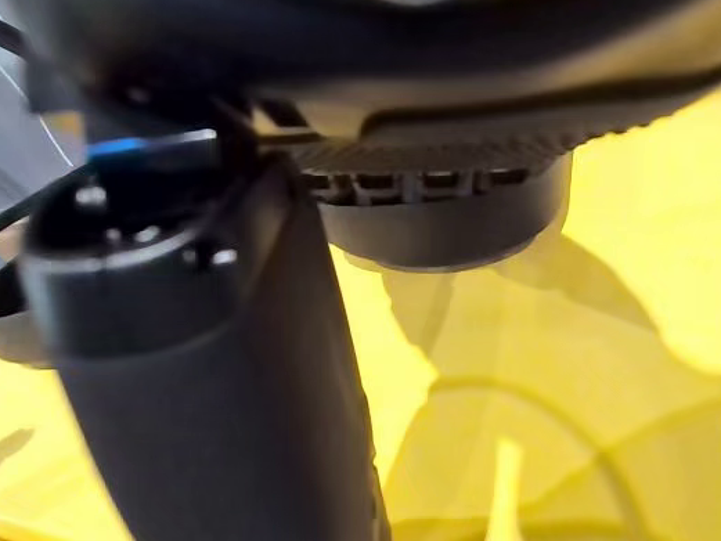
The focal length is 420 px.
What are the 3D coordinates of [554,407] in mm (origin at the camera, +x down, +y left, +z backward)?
(40, -56, -120)

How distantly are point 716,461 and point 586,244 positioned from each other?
0.086m

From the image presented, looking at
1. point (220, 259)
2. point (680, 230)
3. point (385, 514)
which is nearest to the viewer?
point (220, 259)

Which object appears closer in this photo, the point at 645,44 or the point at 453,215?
the point at 645,44

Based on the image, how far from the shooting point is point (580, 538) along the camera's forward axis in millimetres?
101

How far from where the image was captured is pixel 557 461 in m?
0.110

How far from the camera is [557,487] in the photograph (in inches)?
4.14

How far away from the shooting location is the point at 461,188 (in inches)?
3.72

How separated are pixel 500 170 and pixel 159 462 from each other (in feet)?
0.254

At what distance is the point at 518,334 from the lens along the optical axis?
0.143 meters

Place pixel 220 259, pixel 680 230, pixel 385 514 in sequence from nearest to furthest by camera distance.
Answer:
pixel 220 259, pixel 385 514, pixel 680 230

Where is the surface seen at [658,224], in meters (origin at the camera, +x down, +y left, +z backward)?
(-0.017, -0.114, -0.157)

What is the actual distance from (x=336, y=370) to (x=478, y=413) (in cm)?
7.7

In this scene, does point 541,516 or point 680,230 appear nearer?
point 541,516

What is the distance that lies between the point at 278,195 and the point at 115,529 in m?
0.141

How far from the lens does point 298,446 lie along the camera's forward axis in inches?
2.33

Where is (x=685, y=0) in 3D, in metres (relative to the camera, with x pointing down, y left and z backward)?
(-0.032, -0.039, -0.047)

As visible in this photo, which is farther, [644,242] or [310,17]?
[644,242]

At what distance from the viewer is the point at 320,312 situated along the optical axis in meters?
0.065

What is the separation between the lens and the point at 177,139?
57 mm

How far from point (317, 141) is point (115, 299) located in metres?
0.034

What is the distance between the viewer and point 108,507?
146 millimetres

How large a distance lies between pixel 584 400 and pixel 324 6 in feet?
0.391
